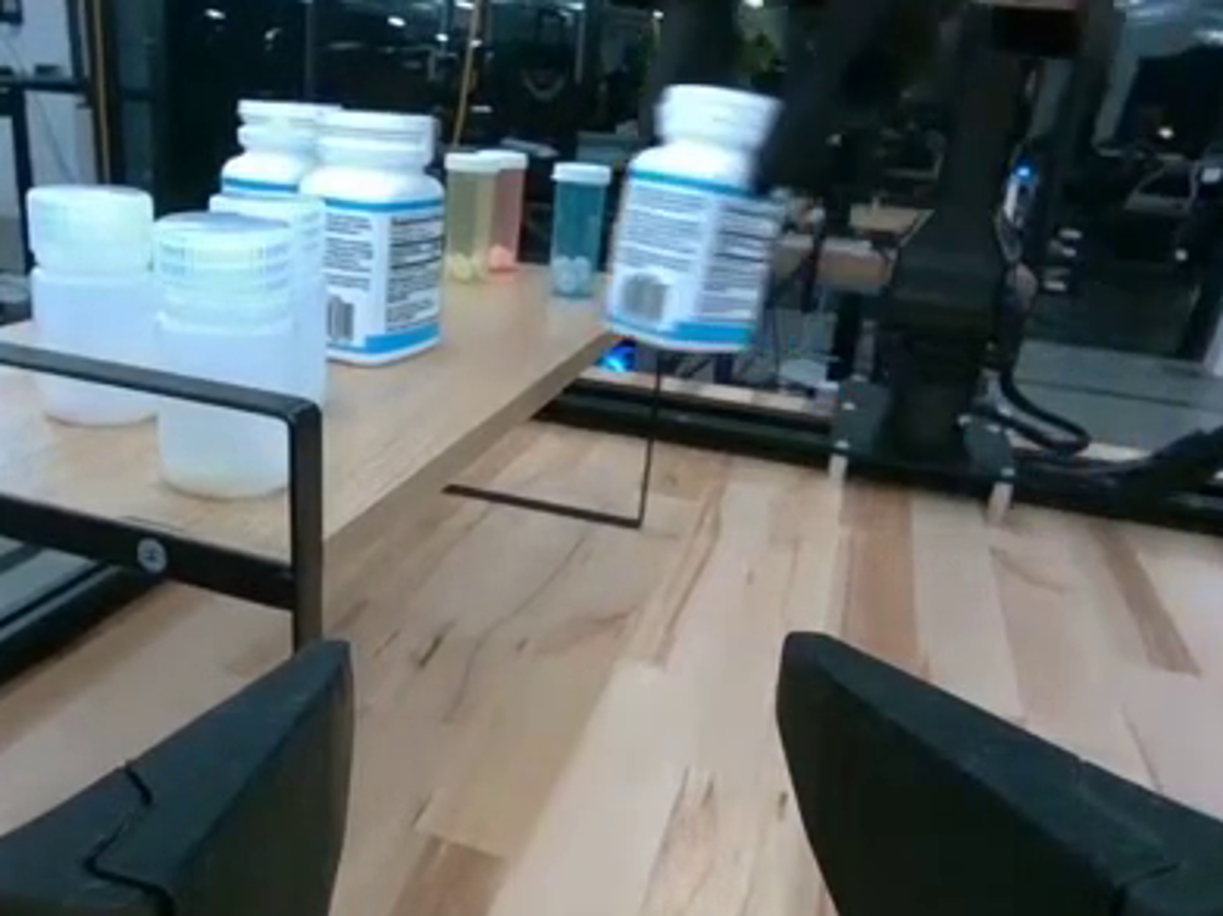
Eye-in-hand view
Between the cap at (92, 217) and the white bottle at (695, 226), the one lying at greater depth is the white bottle.
A gripper closing on the white bottle at (695, 226) needs an opening of about 5.4 centimetres.
The object referred to as the white bottle at (695, 226) is roughly 8.5 centimetres long.
The distance of the cap at (92, 217) from the white bottle at (695, 226) is about 18.9 centimetres.
